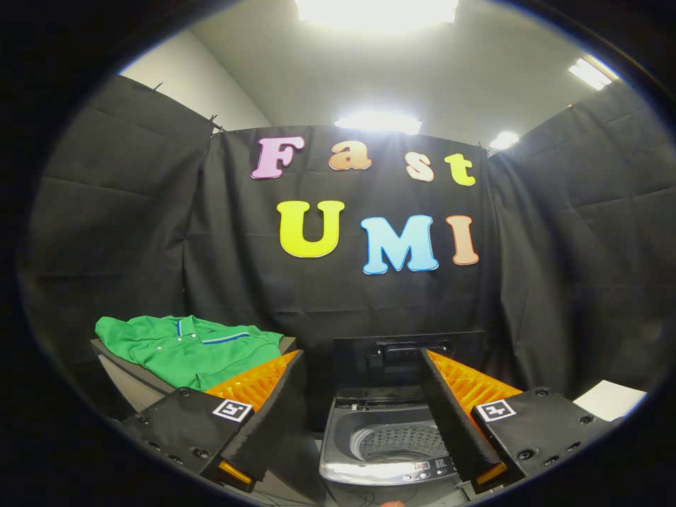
In this image, the depth of pixel 298,208 is roughly 111.9 centimetres.
The estimated distance from pixel 360,329 to pixel 182,296 is 90.1 centimetres.
The camera sees pixel 360,329 at a depth of 98.0 centimetres.
The direct distance between pixel 443,105 and pixel 456,186 works out to 191.1 centimetres.
Judging by eye, pixel 531,271 is 77.6 centimetres from the camera.
The camera depth at pixel 443,105 is 198.2 centimetres.
